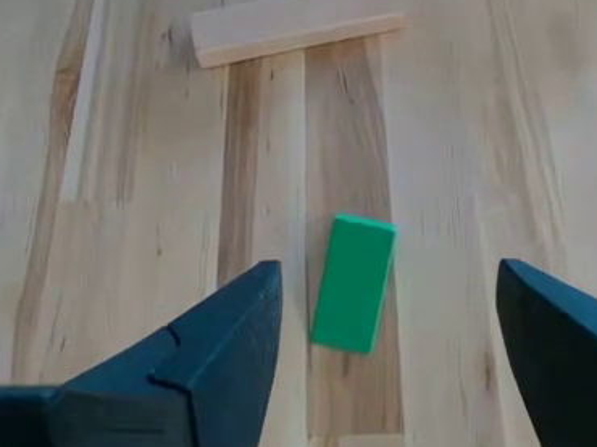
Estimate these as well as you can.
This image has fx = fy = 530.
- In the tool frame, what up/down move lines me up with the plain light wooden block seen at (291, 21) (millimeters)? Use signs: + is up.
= 42
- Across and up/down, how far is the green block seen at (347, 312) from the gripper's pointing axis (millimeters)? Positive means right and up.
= (-10, -84)
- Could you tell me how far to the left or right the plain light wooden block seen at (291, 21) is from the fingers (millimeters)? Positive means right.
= -43
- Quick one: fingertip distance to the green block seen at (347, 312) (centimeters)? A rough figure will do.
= 14
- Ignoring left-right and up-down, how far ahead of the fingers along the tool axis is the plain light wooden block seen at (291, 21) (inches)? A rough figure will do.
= 9
